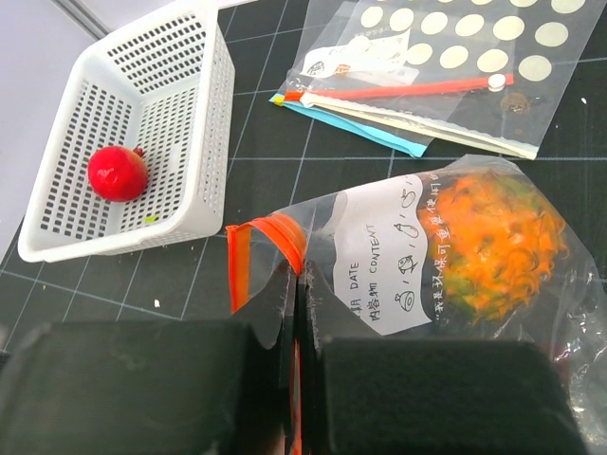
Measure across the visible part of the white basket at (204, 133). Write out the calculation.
Actual size ≈ 24.6 cm
Opposite edges: (53, 125), (228, 139)
Apparent size = √((228 - 53)² + (139 - 125)²) = 176 px
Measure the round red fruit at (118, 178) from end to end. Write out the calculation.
Actual size ≈ 7.5 cm
Opposite edges: (118, 146), (118, 202)
Apparent size = 202 - 146 = 56 px
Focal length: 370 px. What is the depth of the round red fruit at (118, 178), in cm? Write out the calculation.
Depth = focal length · actual size / apparent size = 370 · 7.5 / 56 = 49.6 cm
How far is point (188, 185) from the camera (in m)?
0.36
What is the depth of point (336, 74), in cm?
46.8
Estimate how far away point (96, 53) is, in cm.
55.6
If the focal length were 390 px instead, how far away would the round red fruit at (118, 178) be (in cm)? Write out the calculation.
Depth = focal length · actual size / apparent size = 390 · 7.5 / 56 = 52.2 cm
